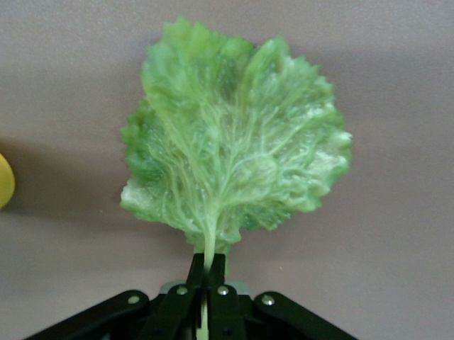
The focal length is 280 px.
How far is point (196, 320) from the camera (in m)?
0.126
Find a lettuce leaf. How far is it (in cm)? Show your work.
Location: (231, 142)
Edge pixels: (141, 78), (318, 206)
Size in the image = sqrt((318 - 141)^2 + (206 - 78)^2) = 218 px
Real size: about 10.5 cm
Distance from the camera = focal length * real size / size in the image = 280 * 10.5 / 218 = 13.5 cm
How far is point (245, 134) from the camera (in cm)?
12.9
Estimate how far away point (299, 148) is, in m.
0.135
